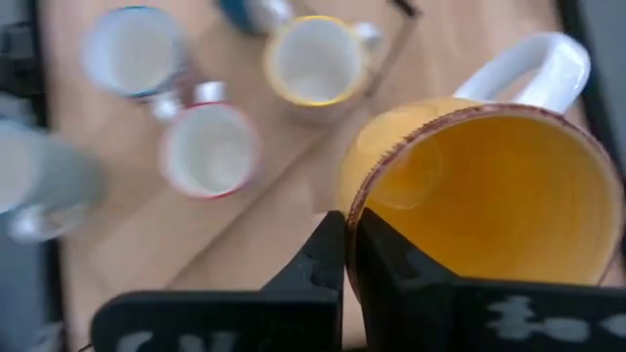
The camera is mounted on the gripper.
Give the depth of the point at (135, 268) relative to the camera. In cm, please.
36.1 cm
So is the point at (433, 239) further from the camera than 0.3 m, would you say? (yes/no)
no
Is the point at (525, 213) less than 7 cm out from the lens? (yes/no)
no
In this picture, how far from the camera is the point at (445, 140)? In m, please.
0.146 m
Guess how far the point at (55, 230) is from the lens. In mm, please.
347 mm
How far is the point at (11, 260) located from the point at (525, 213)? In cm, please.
54.9 cm
